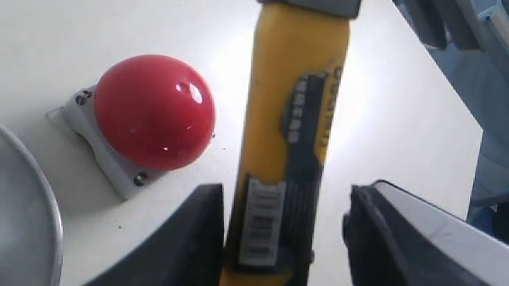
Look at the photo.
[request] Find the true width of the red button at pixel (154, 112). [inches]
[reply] Roughly 3.7 inches.
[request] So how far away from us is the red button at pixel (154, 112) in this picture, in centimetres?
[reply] Roughly 29.2 centimetres.
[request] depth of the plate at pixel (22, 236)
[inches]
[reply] Roughly 10.1 inches.
